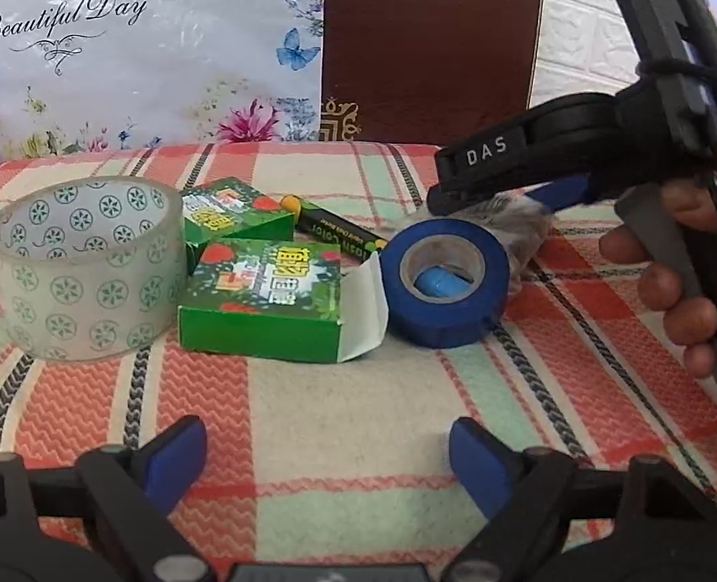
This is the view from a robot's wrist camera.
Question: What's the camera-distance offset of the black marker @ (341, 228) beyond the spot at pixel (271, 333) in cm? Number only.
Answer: 8.3

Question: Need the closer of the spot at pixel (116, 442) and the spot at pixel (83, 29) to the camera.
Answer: spot at pixel (116, 442)

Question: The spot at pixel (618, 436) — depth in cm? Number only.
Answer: 16.5

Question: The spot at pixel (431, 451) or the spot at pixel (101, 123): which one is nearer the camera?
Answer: spot at pixel (431, 451)

